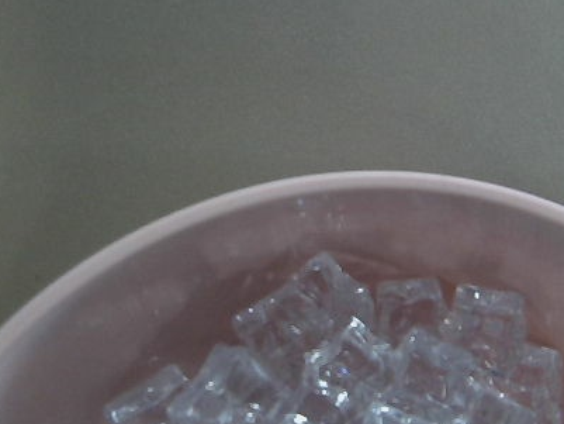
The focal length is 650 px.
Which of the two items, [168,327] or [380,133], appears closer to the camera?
[168,327]

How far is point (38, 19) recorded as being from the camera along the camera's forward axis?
0.741 feet

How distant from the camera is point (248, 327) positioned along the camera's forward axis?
0.603 feet

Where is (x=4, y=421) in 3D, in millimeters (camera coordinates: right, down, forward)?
(-59, 45, 144)

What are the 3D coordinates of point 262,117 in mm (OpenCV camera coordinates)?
(-7, -33, 226)

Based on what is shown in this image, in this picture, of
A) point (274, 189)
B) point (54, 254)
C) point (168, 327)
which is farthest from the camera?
point (54, 254)

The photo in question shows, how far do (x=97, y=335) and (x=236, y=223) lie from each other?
0.04 metres

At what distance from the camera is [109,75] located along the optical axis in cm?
22.6

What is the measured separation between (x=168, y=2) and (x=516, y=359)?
163mm

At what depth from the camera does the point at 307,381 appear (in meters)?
0.18

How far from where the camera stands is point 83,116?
0.737ft

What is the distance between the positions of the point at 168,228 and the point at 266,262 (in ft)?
0.15

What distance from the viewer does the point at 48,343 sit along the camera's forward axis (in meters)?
0.14

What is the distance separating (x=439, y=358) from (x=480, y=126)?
0.296 ft

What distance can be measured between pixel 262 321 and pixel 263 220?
5.5cm

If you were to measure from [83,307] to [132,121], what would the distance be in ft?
0.34

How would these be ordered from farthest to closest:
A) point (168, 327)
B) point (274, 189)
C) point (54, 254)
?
1. point (54, 254)
2. point (168, 327)
3. point (274, 189)

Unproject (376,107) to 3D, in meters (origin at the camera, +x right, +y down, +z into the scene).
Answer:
(0.033, -0.037, 0.227)

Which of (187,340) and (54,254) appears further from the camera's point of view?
(54,254)

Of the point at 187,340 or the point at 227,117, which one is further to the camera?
the point at 227,117

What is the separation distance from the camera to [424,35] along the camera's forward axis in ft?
0.75

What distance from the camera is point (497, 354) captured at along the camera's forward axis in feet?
0.59

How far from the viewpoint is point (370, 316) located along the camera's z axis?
0.18 metres
